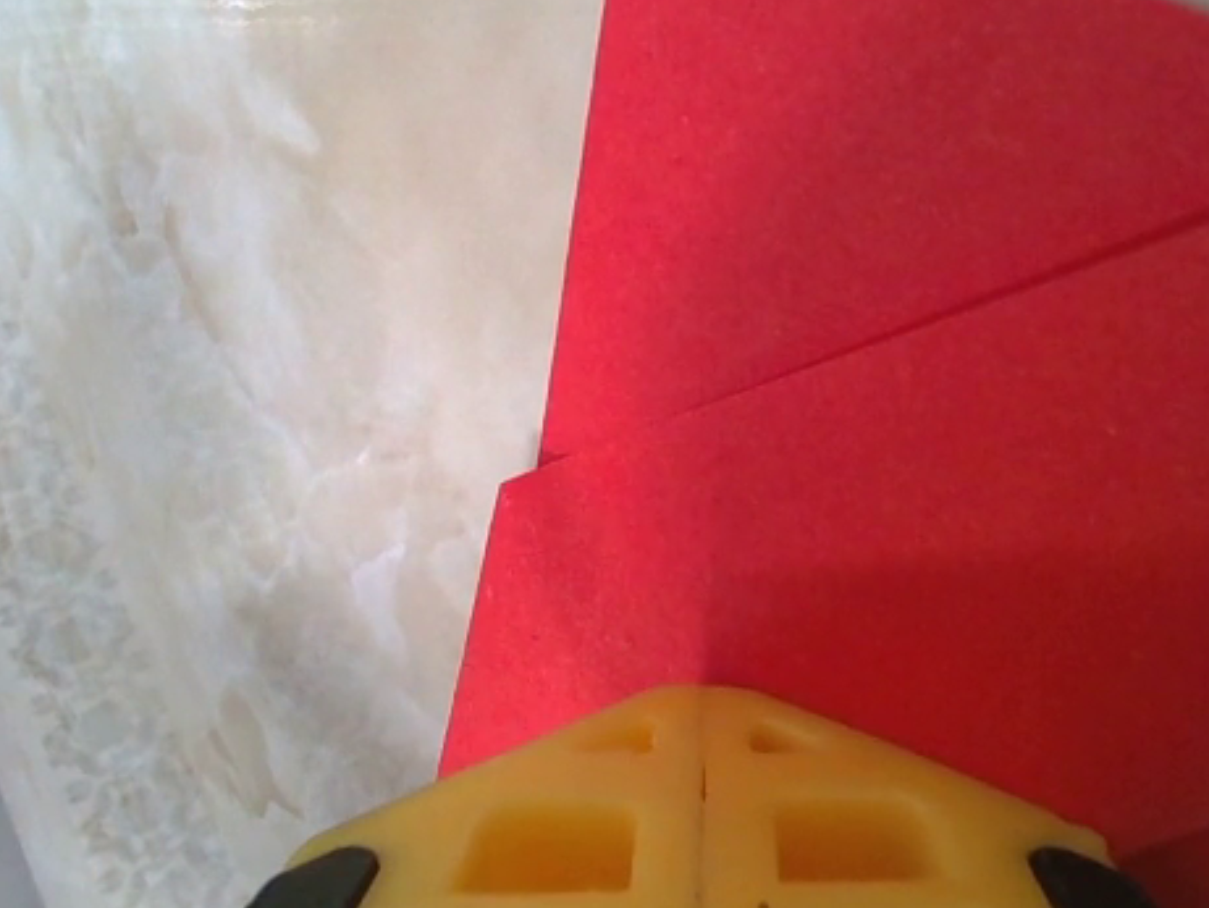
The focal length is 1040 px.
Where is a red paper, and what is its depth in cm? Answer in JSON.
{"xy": [1163, 539], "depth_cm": 5.8}
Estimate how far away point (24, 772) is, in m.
0.459
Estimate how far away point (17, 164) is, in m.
0.205
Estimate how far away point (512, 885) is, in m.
0.072
